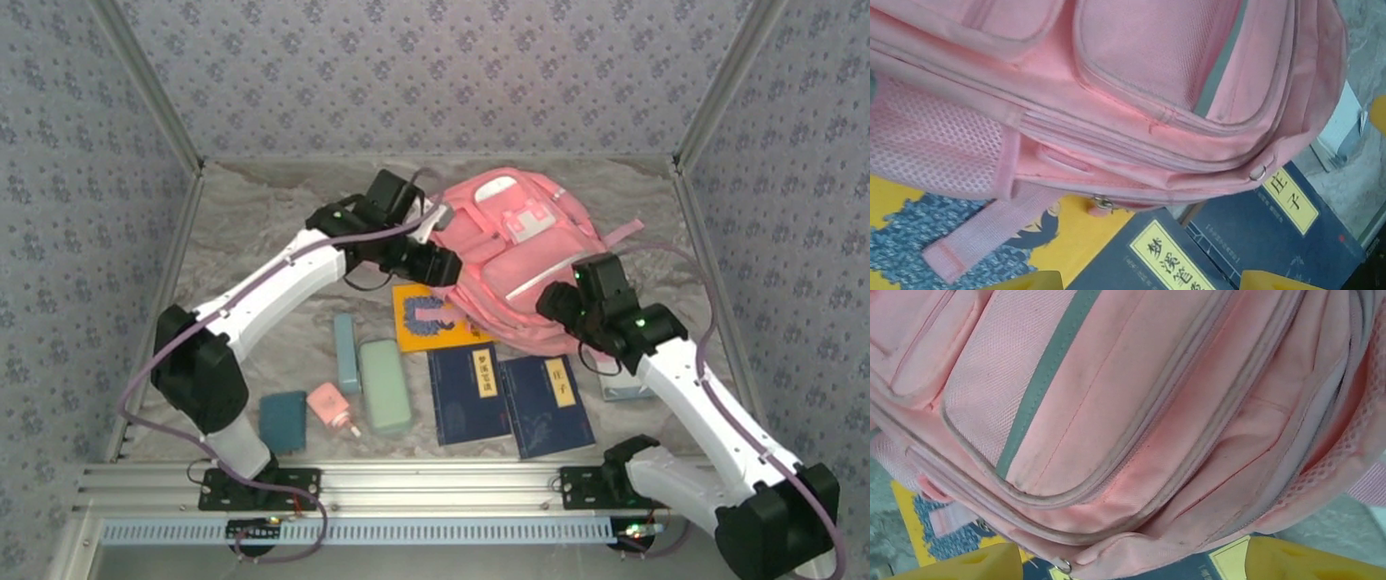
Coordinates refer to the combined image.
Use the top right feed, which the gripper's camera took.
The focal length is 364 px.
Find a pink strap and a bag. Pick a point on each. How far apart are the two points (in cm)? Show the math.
Pink strap: pixel (985, 232), depth ≈ 23.4 cm
Bag: pixel (1124, 44), depth ≈ 21.9 cm
Difference in the image plane ≈ 14.9 cm
Depth difference = 23.4 − 21.9 = 1.5 cm
Distance = √(difference in the image plane² + depth difference²) = √(14.9² + 1.5²) = 15.0 cm
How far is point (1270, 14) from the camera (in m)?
0.266
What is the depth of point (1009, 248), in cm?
24.3
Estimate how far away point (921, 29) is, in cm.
17.1
